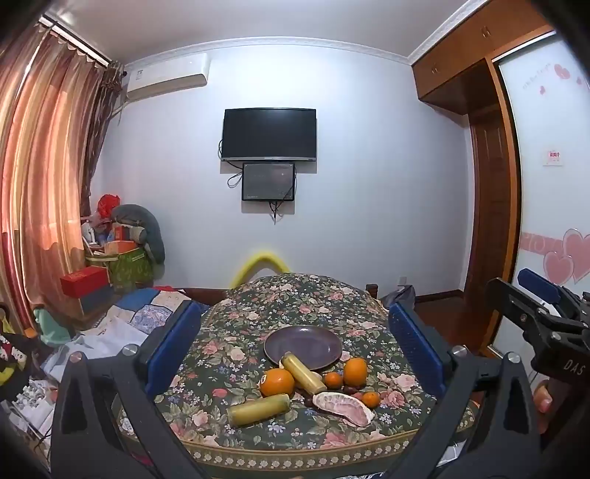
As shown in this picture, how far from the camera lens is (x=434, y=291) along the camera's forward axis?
2.032 metres

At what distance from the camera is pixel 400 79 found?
5.422ft

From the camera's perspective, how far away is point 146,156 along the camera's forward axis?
1592mm

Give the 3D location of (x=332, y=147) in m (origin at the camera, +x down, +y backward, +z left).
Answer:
(-0.728, -1.720, -0.298)

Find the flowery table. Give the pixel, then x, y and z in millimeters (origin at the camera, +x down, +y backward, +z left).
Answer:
(258, 306), at (261, -825, 140)

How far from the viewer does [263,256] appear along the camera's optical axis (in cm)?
178.3

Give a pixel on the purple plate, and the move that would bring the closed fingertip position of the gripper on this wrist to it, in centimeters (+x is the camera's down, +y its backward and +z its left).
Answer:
[303, 346], offset (25.1, -41.3, -2.1)

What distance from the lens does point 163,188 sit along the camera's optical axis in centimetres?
165.3

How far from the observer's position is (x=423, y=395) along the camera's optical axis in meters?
0.334

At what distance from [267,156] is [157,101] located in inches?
49.10

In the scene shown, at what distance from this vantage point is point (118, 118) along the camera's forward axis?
1487mm

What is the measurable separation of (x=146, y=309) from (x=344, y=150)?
177.0cm

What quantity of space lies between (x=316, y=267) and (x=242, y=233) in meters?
0.667

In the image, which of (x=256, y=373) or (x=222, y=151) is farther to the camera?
(x=222, y=151)

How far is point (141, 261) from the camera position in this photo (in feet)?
4.948

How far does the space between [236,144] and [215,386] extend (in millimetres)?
1613

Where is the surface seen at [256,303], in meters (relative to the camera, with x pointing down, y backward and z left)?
(0.259, -0.858, 0.153)

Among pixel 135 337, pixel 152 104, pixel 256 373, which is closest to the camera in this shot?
pixel 256 373

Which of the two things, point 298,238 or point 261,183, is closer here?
point 261,183
